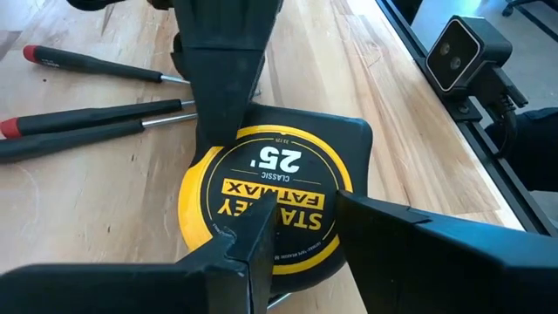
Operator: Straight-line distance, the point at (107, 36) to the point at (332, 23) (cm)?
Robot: Approx. 21.9 cm.
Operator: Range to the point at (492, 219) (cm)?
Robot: Approx. 17.3 cm.
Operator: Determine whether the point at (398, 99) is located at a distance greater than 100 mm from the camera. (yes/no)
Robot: Yes.
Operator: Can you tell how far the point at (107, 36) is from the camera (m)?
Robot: Approx. 0.261 m.
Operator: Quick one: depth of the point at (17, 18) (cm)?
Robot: Approx. 26.8 cm.
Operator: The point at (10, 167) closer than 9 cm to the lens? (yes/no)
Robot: No.
